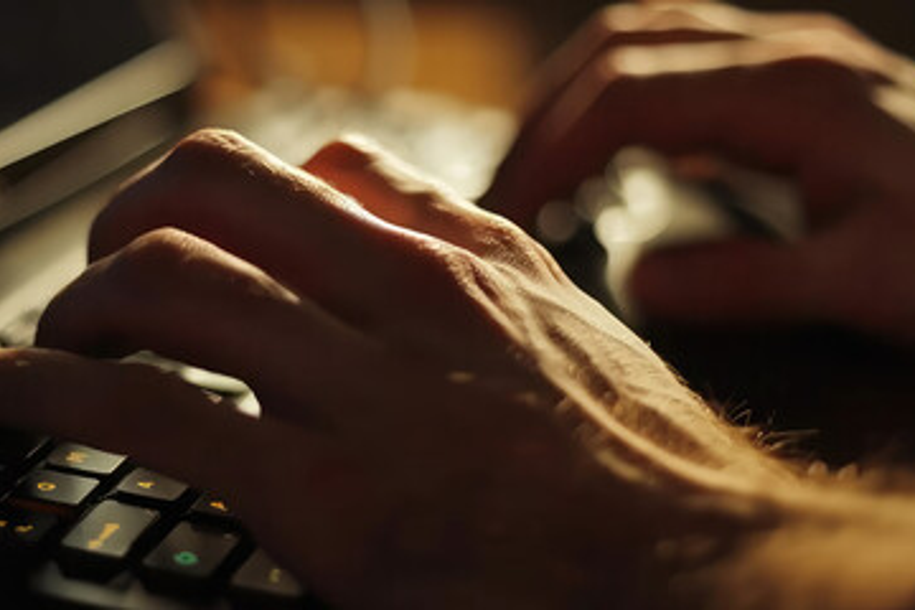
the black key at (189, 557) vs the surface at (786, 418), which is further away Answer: the surface at (786, 418)
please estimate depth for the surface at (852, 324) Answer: 38.0 centimeters
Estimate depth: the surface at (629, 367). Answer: 32.2 centimeters
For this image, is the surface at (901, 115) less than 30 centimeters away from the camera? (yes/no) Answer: no
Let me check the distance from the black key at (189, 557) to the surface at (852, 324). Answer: 17.0 centimeters
